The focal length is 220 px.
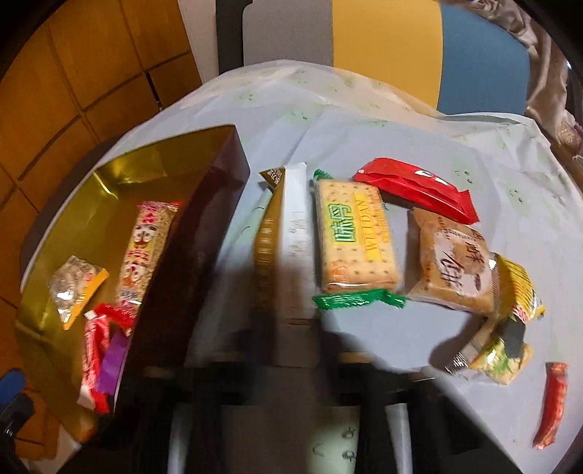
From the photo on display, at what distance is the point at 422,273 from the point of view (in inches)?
4.86

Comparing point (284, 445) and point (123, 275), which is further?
point (123, 275)

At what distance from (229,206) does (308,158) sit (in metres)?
0.10

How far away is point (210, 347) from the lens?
0.418 feet

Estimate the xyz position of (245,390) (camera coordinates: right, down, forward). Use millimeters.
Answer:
(-17, 52, 74)

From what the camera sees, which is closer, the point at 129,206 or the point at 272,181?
the point at 272,181

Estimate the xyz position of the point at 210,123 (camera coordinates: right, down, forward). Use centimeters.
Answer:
(-13.3, -22.2, 31.4)

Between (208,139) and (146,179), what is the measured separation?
0.425 feet

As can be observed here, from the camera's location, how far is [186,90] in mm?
938

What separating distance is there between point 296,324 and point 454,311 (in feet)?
0.37

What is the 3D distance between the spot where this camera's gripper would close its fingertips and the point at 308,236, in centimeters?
5.4

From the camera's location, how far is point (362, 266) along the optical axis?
5.07 inches

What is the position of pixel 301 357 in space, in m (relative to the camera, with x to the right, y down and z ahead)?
(0.007, 0.059, 0.118)

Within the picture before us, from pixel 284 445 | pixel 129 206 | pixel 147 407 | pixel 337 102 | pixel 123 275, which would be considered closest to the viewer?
pixel 147 407

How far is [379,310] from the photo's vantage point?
13.1cm

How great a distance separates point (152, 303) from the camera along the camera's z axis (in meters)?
0.10

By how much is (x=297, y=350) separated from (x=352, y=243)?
72 mm

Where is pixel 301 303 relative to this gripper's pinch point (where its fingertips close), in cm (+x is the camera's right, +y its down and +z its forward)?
(0.6, -0.8, 0.1)

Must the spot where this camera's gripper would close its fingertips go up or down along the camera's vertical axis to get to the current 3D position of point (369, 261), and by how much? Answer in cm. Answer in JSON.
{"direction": "up", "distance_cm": 3.2}

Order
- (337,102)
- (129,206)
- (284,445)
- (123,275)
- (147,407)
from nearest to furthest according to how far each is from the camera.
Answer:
(147,407) → (284,445) → (123,275) → (129,206) → (337,102)

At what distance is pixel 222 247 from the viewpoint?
169mm

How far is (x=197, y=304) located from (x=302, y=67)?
2.581ft

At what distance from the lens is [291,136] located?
24.9 centimetres

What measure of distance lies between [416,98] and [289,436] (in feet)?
2.86

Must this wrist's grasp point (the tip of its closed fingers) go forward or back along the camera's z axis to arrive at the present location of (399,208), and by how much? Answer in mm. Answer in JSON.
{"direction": "forward", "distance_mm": 43}

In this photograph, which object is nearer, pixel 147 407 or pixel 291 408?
pixel 147 407

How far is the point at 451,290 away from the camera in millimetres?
110
